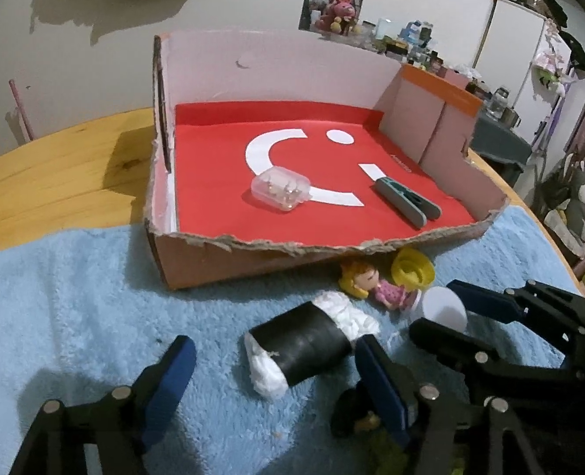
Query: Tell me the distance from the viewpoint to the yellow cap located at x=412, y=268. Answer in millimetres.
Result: 165 mm.
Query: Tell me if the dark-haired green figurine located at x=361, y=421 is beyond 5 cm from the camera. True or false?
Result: True.
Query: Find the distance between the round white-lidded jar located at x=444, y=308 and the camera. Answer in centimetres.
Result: 14.1 cm.
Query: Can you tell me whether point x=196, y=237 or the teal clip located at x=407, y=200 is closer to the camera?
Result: Point x=196, y=237.
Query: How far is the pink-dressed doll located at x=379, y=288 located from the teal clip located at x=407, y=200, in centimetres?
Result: 9.0 cm.
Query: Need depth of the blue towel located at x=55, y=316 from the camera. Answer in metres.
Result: 0.098 m.
